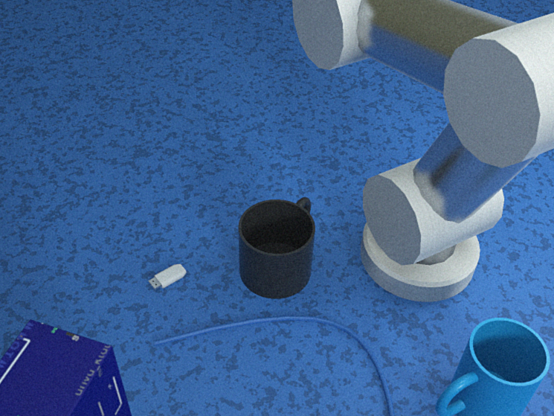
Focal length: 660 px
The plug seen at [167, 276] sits 29.9 inches from the camera.
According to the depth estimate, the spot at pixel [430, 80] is 23.8 inches from the camera.
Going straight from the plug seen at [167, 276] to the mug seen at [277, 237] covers 5.5 inches.
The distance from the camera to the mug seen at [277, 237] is 31.5 inches.
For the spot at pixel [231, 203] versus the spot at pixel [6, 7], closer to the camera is the spot at pixel [231, 203].
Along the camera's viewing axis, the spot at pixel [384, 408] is 26.0 inches out.
